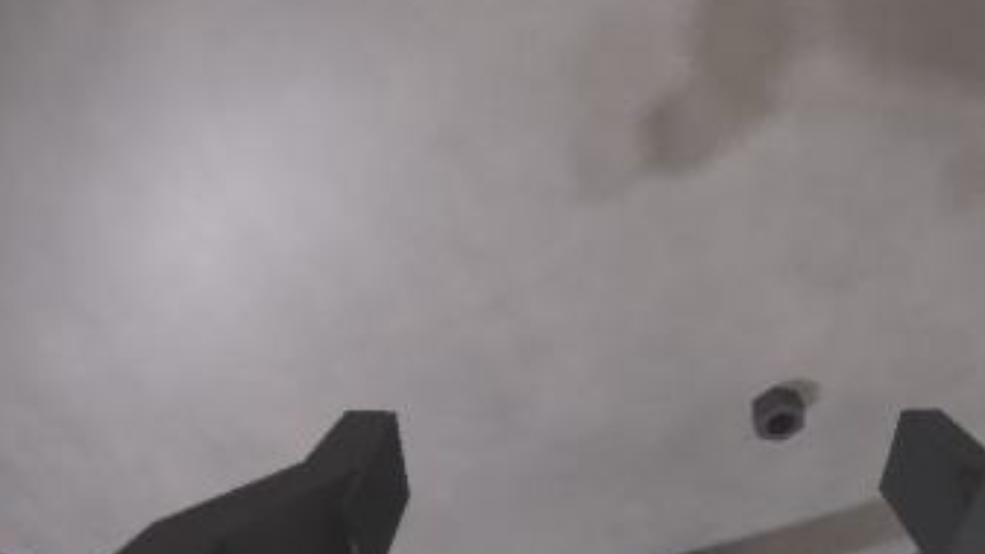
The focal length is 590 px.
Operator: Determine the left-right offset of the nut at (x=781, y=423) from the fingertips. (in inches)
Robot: right 2.6 in
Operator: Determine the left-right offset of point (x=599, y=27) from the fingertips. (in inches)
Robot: left 0.4 in
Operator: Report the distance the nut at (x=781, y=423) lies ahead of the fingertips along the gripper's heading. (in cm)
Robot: 9.8 cm
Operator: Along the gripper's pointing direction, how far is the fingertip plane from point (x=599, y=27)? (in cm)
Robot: 6.1 cm
